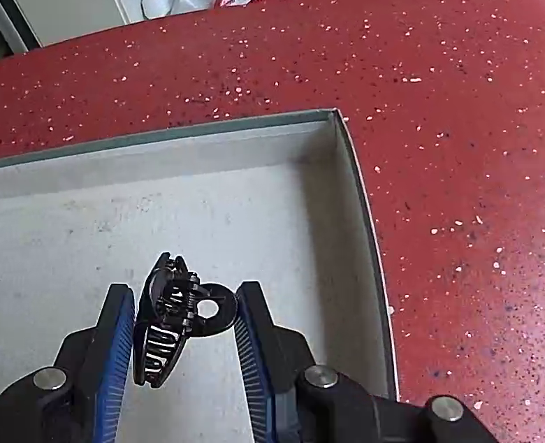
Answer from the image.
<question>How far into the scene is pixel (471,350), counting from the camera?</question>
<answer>approx. 169 millimetres</answer>
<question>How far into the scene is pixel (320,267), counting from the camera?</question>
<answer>approx. 193 millimetres</answer>
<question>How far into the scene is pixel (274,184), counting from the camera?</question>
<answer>approx. 220 millimetres</answer>
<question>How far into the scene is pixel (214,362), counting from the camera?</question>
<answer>approx. 175 millimetres</answer>
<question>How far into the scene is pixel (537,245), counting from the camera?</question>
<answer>approx. 188 millimetres</answer>
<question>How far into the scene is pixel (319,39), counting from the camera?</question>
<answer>approx. 284 millimetres</answer>
